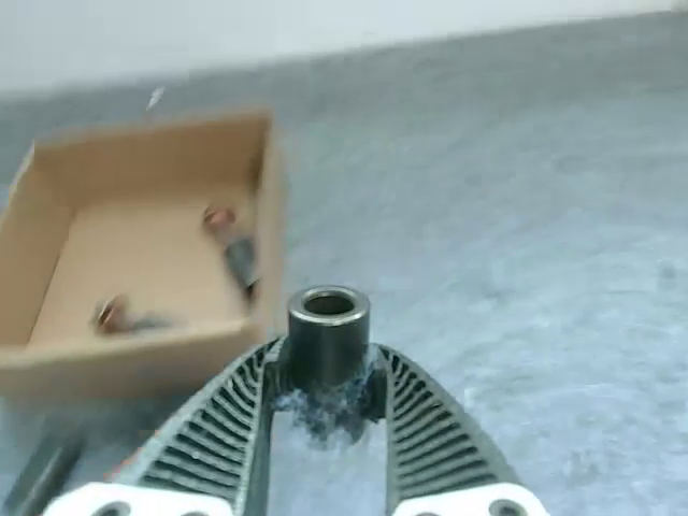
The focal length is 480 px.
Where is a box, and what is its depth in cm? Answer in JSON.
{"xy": [101, 223], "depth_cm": 33.3}
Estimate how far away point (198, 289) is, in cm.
29.1
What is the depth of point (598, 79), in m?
0.358
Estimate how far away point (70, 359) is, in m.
0.220
